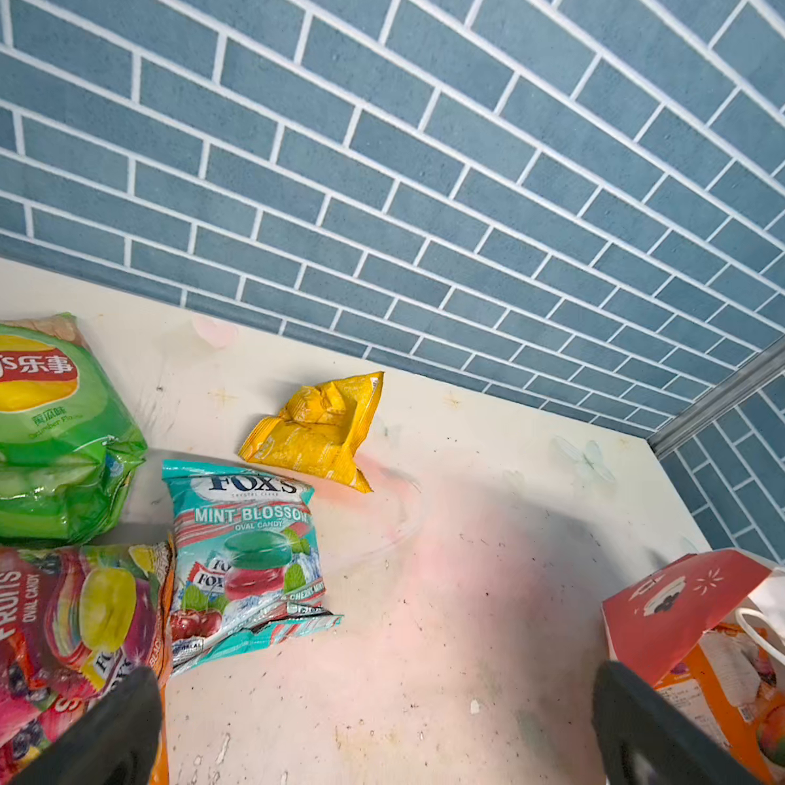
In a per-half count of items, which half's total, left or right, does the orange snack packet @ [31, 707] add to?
left
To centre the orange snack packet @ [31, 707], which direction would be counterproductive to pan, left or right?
right
